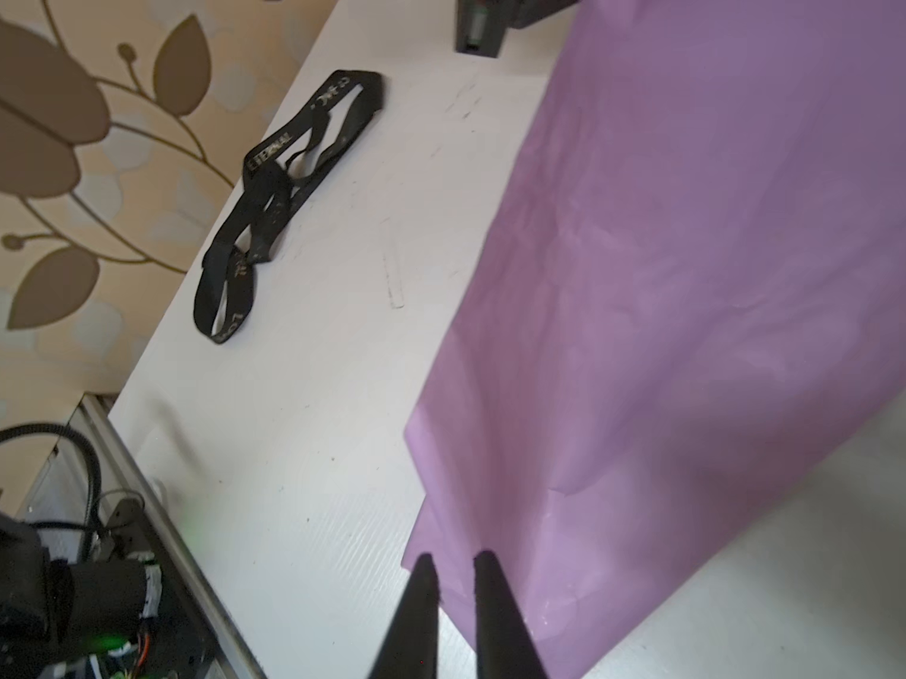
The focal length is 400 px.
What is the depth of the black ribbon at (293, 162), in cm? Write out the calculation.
True size ~ 30.3 cm
Edge pixels: (193, 317), (353, 70)
Size in the image = sqrt((353 - 193)**2 + (317 - 70)**2) = 294 px
Depth = focal length * true size / size in the image = 400 * 30.3 / 294 = 41.2 cm
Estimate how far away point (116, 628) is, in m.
0.30
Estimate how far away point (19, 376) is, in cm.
47.3
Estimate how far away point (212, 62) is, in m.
0.52
